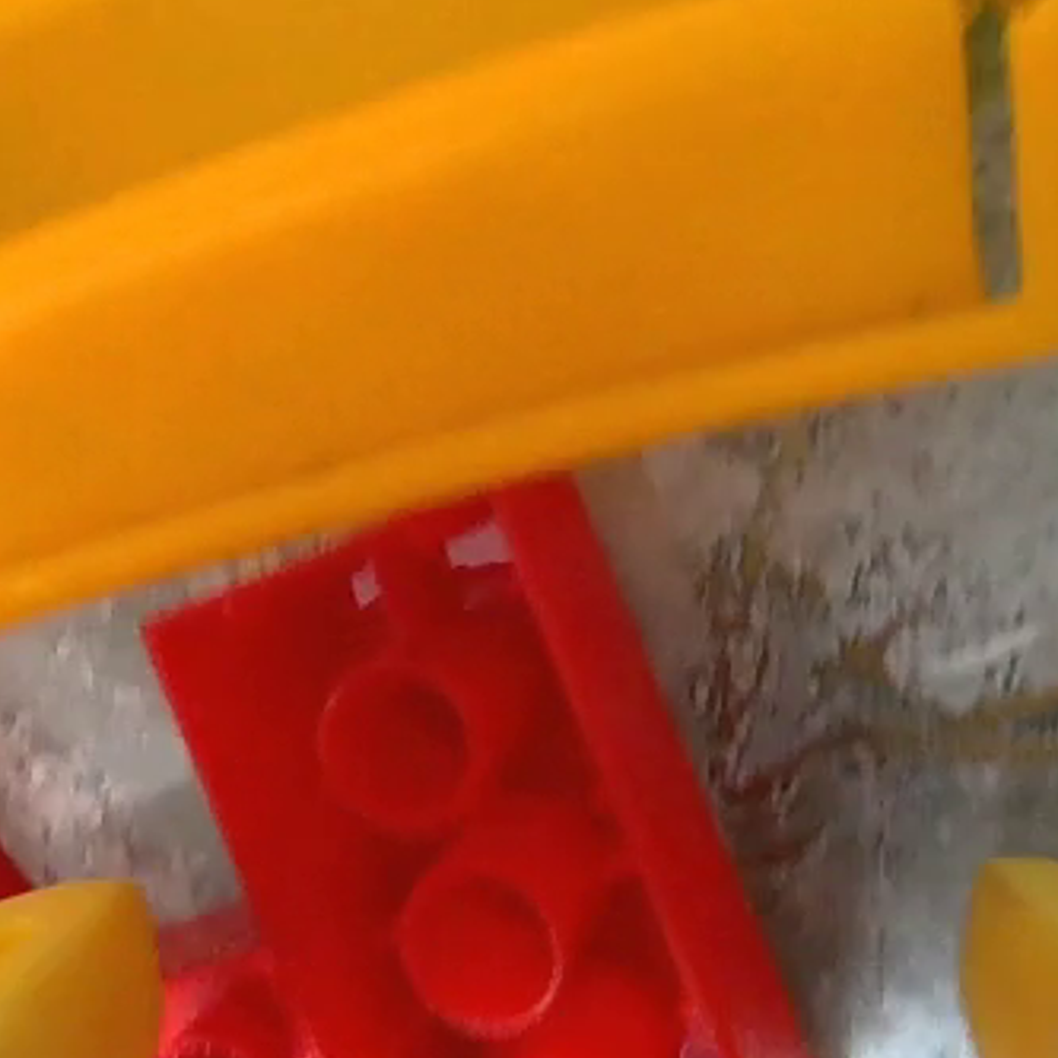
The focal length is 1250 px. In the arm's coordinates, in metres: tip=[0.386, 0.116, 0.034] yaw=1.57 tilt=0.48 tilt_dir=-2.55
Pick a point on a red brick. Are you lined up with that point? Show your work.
Red brick: at (478, 872)
Spot straight below the gripper: (558, 928)
Gap right in the picture ≈ -0.005 m
Gap up in the picture ≈ 0.005 m
Picture right, in the arm's axes = (cos(yaw), sin(yaw)) = (cos(1.57), sin(1.57)) = (0.001, 1.000)
Picture up, in the arm's axes = (-sin(yaw), cos(yaw)) = (-1.000, 0.001)
Move = gap right × picture right + gap up × picture up = -0.005 × (0.001, 1.000) + 0.005 × (-1.000, 0.001) = (-0.005, -0.005) m
Target = tip + move = (0.386, 0.116) + (-0.005, -0.005) = (0.381, 0.111) m
Distance to move = √((-0.005)² + (-0.005)²) = 0.007 m
Lined up (within 0.02 m)? 0.007 < 0.02, so yes
